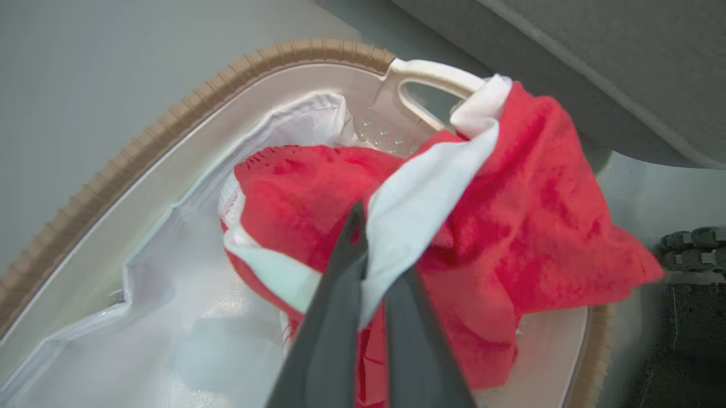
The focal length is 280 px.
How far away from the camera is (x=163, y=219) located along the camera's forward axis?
0.513 feet

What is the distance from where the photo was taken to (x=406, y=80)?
149 millimetres

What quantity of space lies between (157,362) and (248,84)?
18.8 cm

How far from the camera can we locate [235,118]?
0.527 feet

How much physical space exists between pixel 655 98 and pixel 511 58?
11.3 cm

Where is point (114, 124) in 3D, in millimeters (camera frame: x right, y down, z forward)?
(-255, -92, 268)

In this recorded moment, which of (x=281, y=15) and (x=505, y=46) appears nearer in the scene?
(x=505, y=46)

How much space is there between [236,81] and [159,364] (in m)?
0.187

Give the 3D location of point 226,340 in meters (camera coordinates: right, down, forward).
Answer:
(-0.100, 0.090, 0.194)

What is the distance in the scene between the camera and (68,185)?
0.823 feet

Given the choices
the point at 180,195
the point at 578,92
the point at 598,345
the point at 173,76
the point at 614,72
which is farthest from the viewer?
the point at 173,76

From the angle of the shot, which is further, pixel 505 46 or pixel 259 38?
pixel 259 38

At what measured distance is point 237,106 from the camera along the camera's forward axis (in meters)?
0.157

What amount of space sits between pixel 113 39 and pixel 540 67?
431 millimetres

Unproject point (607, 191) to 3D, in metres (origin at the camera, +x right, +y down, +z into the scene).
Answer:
(0.333, -0.033, 0.365)

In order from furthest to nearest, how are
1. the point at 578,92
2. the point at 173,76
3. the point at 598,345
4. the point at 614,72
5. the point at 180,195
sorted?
the point at 173,76 > the point at 578,92 > the point at 614,72 > the point at 180,195 > the point at 598,345

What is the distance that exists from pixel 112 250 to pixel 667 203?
64.6 cm

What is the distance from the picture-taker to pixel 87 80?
26.7 cm

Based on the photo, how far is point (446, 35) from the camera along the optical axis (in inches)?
10.60

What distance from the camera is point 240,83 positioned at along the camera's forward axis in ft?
0.493

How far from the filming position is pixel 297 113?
6.62 inches

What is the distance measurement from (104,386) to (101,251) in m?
0.085

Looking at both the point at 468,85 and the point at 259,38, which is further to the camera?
the point at 259,38
